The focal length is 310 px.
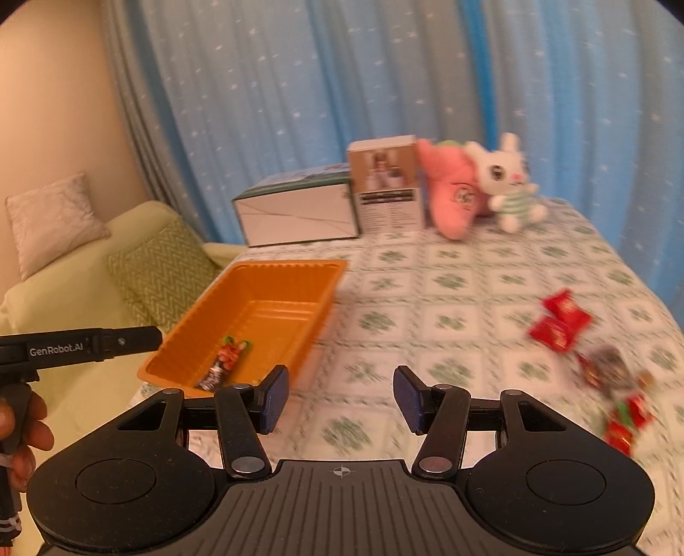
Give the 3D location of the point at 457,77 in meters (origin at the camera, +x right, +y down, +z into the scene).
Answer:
(0.268, -0.505, 0.577)

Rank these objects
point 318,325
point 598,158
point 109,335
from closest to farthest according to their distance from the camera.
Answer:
point 109,335
point 318,325
point 598,158

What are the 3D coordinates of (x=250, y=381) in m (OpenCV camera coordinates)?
(-0.118, 0.110, 0.395)

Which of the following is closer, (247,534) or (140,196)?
(247,534)

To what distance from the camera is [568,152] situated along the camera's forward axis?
603 mm

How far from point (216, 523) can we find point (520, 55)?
848 mm

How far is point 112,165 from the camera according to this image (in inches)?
48.07

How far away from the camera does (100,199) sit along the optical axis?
1198mm

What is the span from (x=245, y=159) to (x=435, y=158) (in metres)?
0.807

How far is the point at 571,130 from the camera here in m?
0.567

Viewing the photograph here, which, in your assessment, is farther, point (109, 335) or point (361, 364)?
point (361, 364)

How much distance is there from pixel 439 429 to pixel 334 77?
1009 millimetres

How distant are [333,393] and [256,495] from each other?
0.318 metres

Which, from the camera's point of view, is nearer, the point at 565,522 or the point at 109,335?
the point at 565,522

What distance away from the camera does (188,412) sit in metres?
0.081

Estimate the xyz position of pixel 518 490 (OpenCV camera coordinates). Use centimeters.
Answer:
(3.3, 3.6, 4.5)

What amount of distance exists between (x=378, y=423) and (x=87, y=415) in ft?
3.551

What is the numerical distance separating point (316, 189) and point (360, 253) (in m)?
0.160

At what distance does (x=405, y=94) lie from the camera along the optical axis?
723 millimetres

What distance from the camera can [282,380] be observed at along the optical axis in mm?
117

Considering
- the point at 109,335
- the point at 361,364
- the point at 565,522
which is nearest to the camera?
the point at 565,522

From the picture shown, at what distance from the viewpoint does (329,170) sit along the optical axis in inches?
27.72

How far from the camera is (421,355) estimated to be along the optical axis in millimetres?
374
